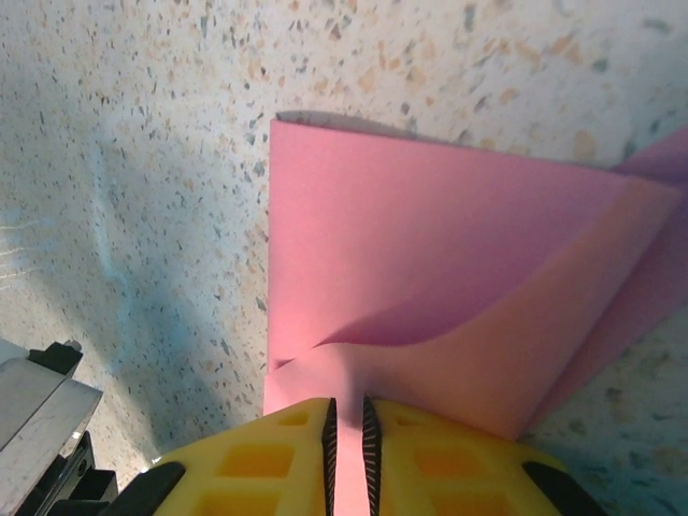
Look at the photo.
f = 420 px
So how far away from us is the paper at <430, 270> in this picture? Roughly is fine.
Around 74mm.
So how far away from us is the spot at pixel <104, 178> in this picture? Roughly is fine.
Around 153mm.
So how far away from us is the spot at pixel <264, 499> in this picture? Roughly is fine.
Around 56mm.
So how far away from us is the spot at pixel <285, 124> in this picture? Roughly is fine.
Around 88mm.
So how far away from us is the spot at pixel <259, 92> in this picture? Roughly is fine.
Around 91mm.
